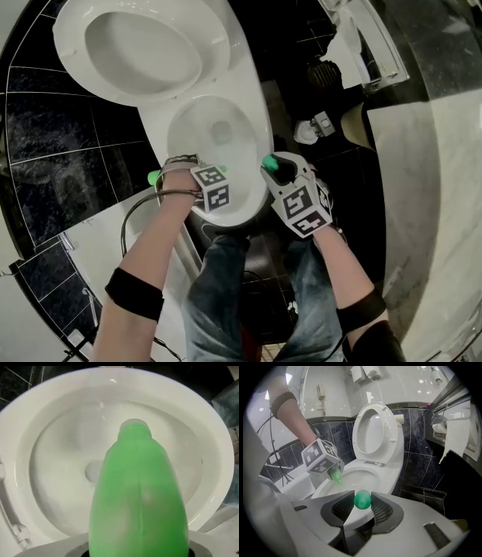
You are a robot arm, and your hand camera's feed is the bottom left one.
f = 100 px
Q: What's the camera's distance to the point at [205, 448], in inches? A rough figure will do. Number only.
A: 6
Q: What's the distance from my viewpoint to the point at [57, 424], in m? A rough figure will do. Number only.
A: 0.21
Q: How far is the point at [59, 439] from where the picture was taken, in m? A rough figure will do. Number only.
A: 0.24
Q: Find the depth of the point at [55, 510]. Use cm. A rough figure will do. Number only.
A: 22
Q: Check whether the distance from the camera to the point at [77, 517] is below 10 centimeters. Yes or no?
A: No
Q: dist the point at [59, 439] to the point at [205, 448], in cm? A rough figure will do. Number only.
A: 33
